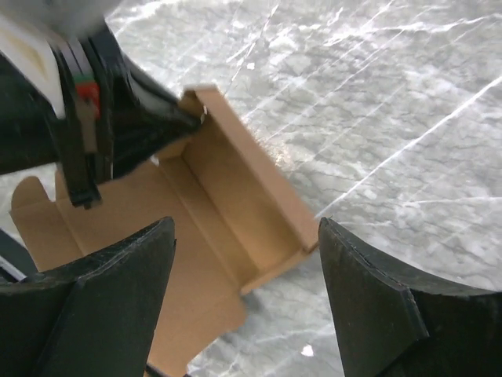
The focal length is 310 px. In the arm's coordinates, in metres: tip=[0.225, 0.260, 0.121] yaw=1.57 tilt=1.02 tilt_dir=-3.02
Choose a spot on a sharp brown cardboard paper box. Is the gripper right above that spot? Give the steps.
Sharp brown cardboard paper box: at (245, 227)
Going straight down, the gripper lands at: (271, 225)
Error right in the picture ≈ -0.024 m
Error up in the picture ≈ -0.001 m
Picture right, in the arm's axes = (cos(yaw), sin(yaw)) = (cos(1.57), sin(1.57)) = (0.001, 1.000)
Picture up, in the arm's axes = (-sin(yaw), cos(yaw)) = (-1.000, 0.001)
Move = error right · picture right + error up · picture up = -0.024 · (0.001, 1.000) + (-0.001) · (-1.000, 0.001) = (0.001, -0.024) m
New position = tip + move = (0.225, 0.260) + (0.001, -0.024) = (0.226, 0.236) m
Length of the move = √(0.001² + (-0.024)²) = 0.024 m
Lined up (within 0.02 m)? 0.024 ≥ 0.02, so no
